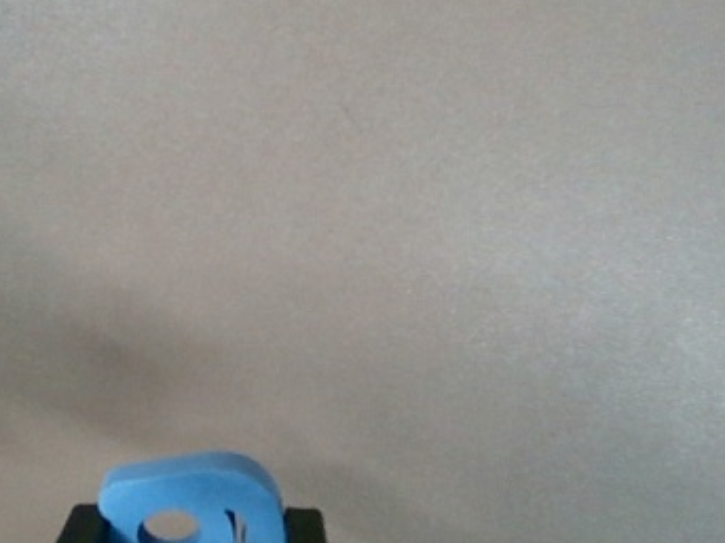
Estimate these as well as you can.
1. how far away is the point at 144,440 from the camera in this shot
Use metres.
0.206 metres
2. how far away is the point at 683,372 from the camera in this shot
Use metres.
0.225 metres
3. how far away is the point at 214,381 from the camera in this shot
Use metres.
0.207 metres
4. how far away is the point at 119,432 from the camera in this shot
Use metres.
0.205 metres
